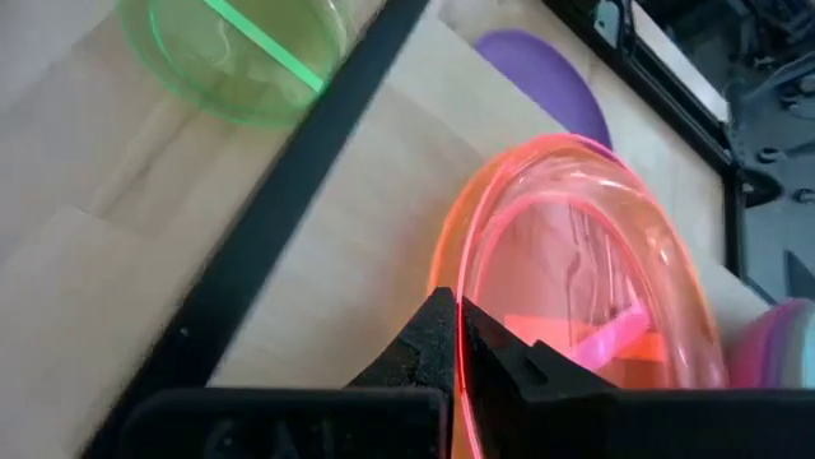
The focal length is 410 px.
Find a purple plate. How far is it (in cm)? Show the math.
Pixel: (525, 58)
Edges: (496, 32), (609, 133)
Apparent span = √((609 - 496)² + (133 - 32)²) = 152 px
Physical span ≈ 15.6 cm
Distance from the camera = focal length × physical span / apparent span = 410 × 15.6 / 152 = 42.1 cm
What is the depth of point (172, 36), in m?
0.253
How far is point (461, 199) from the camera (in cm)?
13.9
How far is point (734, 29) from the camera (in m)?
2.909
